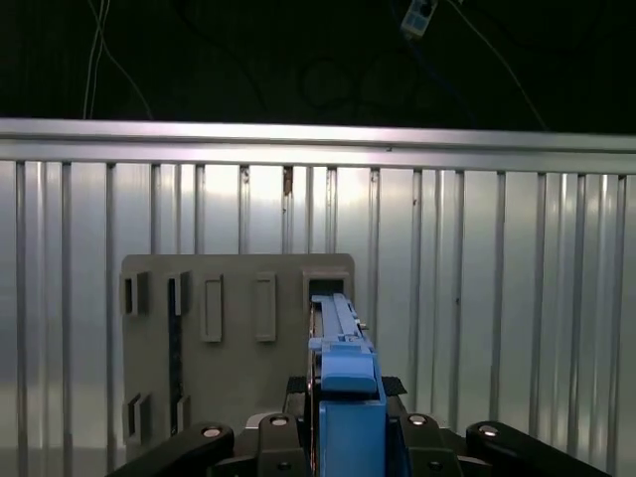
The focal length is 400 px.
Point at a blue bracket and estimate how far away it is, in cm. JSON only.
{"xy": [352, 422], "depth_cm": 12.3}
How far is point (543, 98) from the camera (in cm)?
122.3
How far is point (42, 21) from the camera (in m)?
1.152
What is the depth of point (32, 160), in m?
0.351
